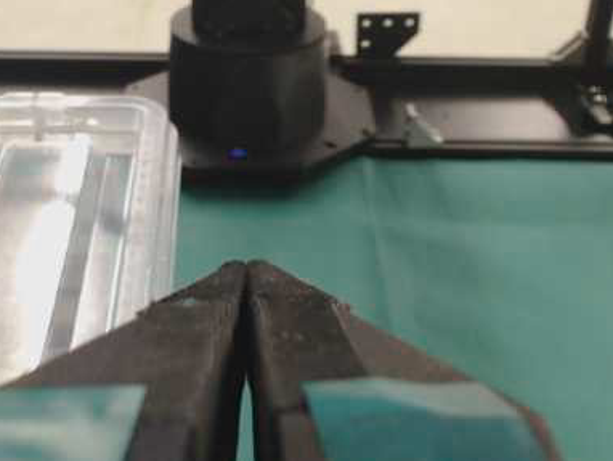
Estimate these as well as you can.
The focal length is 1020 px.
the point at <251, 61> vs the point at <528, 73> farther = The point at <528, 73>
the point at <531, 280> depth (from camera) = 0.68 meters
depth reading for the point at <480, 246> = 0.71 meters
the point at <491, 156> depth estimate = 0.82 meters
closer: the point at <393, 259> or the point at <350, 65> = The point at <393, 259>
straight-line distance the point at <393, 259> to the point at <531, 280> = 0.09 meters
